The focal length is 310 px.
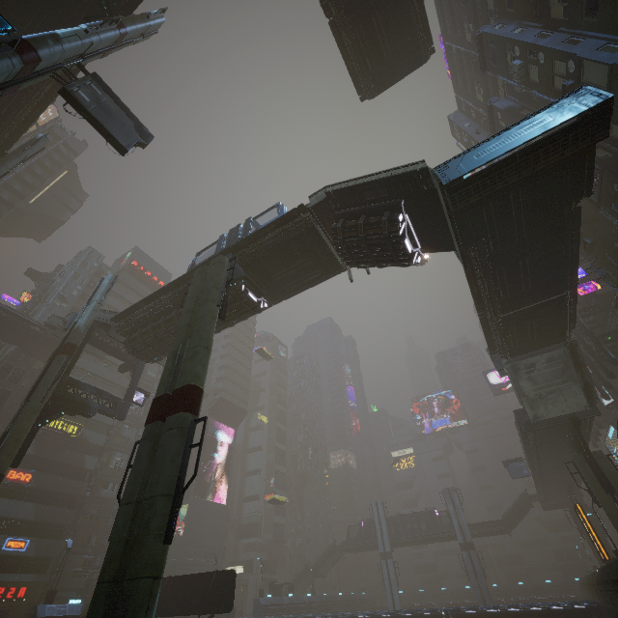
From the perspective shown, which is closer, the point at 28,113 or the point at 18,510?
the point at 28,113

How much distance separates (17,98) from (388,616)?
2271 inches

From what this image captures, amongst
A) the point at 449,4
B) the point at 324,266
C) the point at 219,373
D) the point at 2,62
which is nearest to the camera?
the point at 2,62

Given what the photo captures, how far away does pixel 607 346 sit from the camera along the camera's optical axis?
33156 mm

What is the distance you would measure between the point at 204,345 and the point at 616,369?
42.2 metres

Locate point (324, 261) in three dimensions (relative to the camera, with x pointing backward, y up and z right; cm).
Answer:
(-2012, 311, 104)

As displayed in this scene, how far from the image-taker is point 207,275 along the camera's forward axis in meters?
16.3

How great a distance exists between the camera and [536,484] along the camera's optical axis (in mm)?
44219

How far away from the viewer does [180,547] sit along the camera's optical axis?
48406 mm

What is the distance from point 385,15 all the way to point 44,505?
5669cm

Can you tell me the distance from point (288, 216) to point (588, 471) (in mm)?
31341

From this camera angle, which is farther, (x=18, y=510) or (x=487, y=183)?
(x=18, y=510)

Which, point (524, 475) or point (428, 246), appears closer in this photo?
point (428, 246)

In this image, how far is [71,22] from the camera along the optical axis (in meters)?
20.1

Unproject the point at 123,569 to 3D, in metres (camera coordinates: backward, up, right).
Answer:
(-8.51, -7.17, -5.12)

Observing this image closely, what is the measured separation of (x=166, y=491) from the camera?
9.12 m

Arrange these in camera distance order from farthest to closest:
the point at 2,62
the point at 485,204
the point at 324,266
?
1. the point at 324,266
2. the point at 485,204
3. the point at 2,62

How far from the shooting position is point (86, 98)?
14586 millimetres

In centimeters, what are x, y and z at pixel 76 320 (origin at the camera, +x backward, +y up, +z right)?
(-2538, -91, -1907)

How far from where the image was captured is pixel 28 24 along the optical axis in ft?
65.9

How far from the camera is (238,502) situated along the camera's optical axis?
7956 cm

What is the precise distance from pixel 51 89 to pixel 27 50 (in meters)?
17.2

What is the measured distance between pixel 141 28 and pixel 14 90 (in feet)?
39.2
